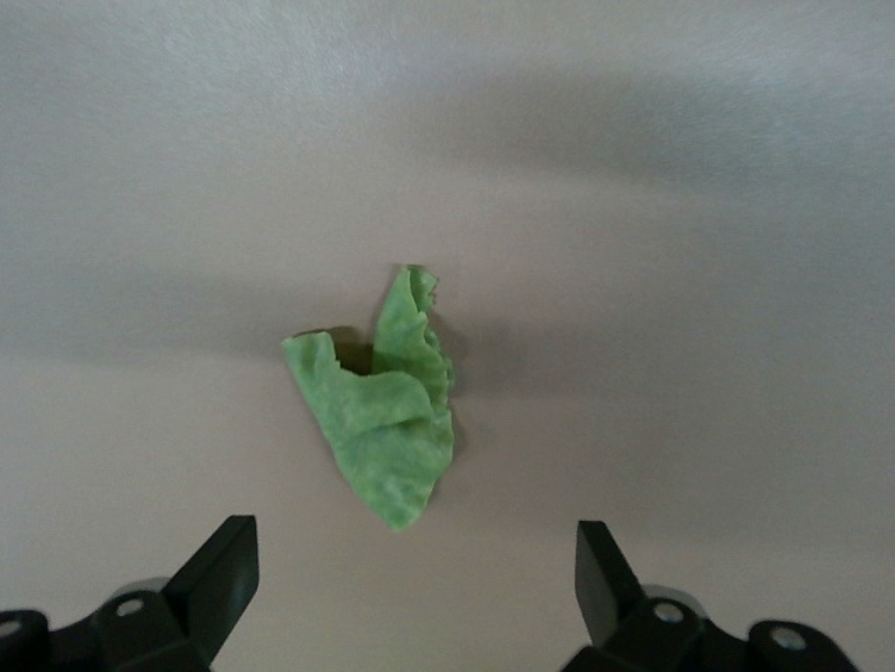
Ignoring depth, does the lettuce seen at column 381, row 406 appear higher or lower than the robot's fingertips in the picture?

The lettuce seen at column 381, row 406 is higher in the picture.

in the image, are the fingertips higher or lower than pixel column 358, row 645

The fingertips are higher in the image.

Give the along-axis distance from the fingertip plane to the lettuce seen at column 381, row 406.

The lettuce seen at column 381, row 406: 3.0 inches.

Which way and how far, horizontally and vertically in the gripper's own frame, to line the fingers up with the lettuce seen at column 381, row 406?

It's 0.8 inches left and 1.1 inches up.

